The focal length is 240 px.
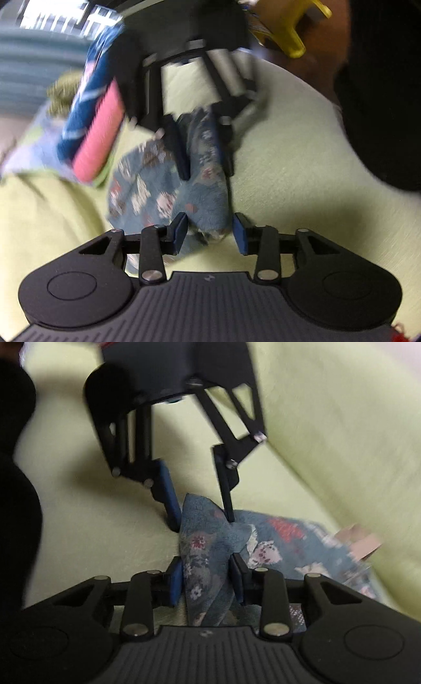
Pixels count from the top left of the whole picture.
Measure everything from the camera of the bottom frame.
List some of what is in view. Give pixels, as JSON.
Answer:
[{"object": "beige handle", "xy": [359, 540]}, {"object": "bag", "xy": [276, 547]}]

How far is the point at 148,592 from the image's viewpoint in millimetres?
78

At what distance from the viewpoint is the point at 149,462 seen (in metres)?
0.14

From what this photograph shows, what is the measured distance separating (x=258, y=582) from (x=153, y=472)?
0.290ft

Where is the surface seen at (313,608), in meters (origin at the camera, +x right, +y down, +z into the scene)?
(0.035, 0.032, 0.071)

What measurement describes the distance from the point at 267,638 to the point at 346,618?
0.076ft

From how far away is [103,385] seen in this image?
0.10 m

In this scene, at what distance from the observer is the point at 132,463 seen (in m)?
0.13

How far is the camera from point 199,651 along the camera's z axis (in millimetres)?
49

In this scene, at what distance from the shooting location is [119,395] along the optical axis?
10.6cm

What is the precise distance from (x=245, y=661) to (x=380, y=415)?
507 millimetres

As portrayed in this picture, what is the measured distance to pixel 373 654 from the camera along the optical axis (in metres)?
0.04

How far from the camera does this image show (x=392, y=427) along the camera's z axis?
1.135 feet

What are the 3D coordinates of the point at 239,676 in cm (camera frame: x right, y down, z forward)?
(0.6, 3.4, 4.0)

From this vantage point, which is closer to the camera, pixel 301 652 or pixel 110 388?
pixel 301 652

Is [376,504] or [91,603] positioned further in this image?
[376,504]

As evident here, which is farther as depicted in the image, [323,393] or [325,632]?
[323,393]

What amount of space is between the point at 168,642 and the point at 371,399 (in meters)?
0.53
